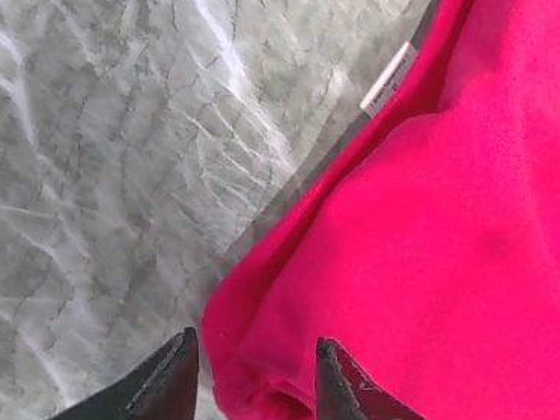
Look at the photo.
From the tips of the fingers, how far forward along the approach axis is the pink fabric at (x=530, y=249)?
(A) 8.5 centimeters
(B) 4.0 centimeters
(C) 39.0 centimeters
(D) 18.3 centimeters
(B)
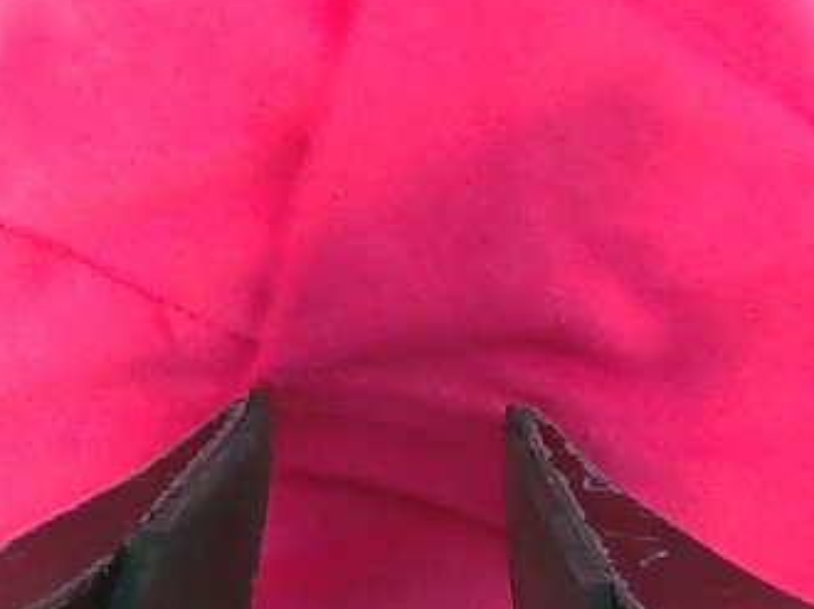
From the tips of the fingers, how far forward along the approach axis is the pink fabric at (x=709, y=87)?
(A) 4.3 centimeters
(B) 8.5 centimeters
(A)
